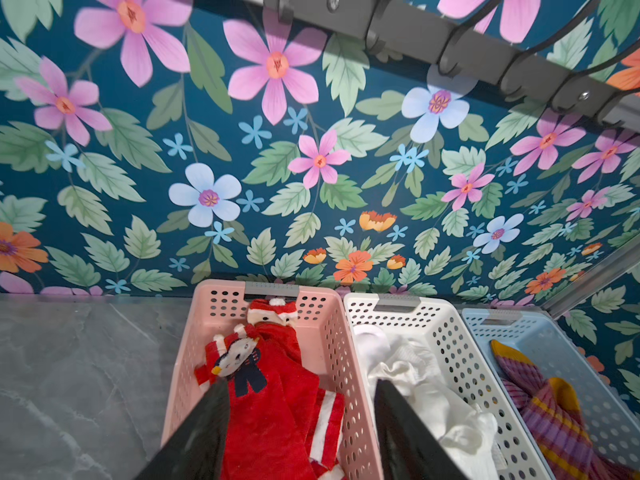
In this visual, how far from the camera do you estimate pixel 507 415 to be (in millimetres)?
371

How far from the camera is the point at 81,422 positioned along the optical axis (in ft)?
0.93

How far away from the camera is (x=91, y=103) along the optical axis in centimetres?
24.5

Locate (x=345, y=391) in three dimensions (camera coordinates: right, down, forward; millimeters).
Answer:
(32, 186, 353)

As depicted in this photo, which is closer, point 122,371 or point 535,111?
point 122,371

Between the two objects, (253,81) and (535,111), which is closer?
(253,81)

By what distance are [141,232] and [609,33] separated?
1.917 feet

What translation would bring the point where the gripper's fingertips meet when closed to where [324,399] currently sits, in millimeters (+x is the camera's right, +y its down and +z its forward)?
(9, 139, 247)

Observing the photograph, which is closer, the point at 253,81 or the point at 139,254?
the point at 253,81

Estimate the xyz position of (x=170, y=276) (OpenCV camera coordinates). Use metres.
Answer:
(-0.234, 0.053, 0.407)

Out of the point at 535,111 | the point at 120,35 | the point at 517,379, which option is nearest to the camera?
the point at 120,35

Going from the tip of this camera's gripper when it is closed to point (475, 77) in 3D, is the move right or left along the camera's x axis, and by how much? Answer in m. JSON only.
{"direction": "right", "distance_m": 0.152}

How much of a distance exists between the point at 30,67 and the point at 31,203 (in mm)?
151

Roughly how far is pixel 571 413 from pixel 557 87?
43.8 cm

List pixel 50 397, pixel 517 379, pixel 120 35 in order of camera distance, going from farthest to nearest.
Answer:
pixel 517 379
pixel 50 397
pixel 120 35

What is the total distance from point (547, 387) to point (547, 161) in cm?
33.1

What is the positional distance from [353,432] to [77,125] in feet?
1.42

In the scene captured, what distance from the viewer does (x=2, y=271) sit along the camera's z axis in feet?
1.12

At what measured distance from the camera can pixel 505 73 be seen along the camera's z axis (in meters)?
0.27

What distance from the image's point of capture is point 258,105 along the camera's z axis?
28.0cm

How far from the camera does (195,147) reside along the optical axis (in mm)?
294

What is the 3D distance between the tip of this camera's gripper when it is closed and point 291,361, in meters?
0.27

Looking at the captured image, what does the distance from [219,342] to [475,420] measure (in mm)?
337

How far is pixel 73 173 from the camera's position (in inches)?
11.10

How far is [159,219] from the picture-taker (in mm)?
341

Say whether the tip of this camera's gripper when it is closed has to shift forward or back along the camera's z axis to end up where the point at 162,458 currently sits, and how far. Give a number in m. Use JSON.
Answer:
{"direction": "back", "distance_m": 0.036}

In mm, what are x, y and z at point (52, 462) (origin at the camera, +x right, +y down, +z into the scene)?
(-273, 212, 257)
